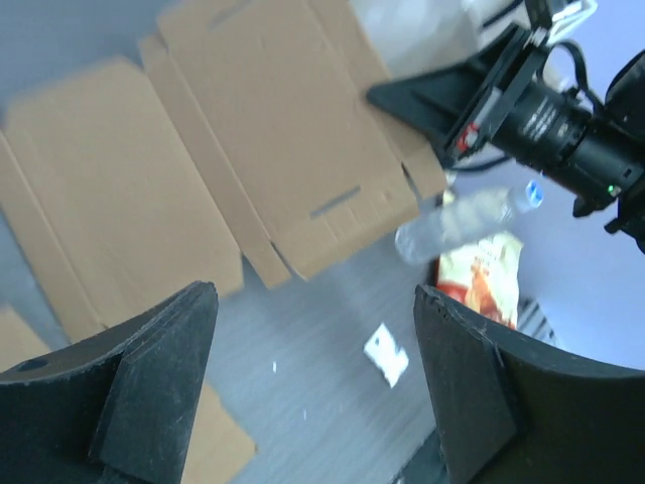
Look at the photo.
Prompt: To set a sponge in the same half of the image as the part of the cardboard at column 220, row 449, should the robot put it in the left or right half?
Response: left

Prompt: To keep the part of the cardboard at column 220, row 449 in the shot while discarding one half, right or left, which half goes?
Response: right

